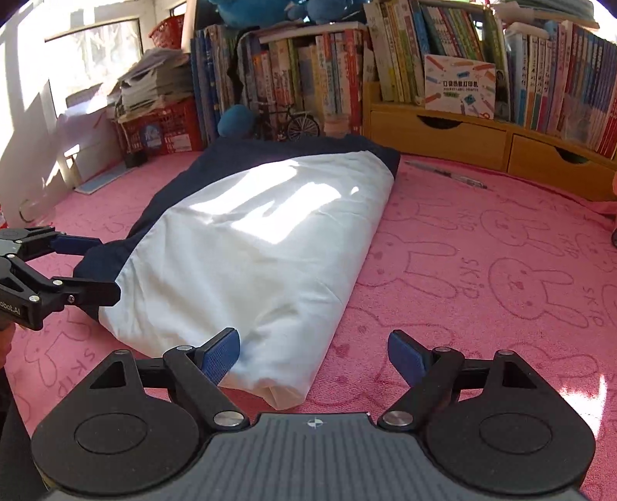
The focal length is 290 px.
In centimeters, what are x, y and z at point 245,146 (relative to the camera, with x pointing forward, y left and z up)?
(31.6, 8.3, 14.2)

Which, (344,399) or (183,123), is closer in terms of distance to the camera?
(344,399)

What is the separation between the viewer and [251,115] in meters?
0.512

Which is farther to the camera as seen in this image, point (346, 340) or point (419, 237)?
point (419, 237)

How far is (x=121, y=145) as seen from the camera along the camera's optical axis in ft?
2.093

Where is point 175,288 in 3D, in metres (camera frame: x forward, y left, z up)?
(0.180, 0.095, -0.016)

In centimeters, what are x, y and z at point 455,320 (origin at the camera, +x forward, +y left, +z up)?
(18.8, -10.1, -3.9)

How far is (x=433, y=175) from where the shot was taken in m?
0.386

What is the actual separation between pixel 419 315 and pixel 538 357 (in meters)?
0.099

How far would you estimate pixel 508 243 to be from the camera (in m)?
0.252

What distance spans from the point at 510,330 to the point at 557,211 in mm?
267

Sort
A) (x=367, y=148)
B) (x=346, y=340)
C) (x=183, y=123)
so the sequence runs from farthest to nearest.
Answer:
(x=183, y=123)
(x=367, y=148)
(x=346, y=340)

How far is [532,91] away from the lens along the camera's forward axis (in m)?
0.295

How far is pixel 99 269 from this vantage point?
0.624 ft

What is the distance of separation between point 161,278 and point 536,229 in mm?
386

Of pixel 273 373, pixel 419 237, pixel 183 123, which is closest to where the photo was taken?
pixel 273 373

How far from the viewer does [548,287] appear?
198 mm

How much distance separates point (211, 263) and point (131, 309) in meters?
0.068

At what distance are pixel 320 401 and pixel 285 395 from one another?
28 mm

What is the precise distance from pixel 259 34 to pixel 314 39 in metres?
0.111

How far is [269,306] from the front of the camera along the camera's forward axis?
160 millimetres

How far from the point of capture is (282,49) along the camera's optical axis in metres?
0.435
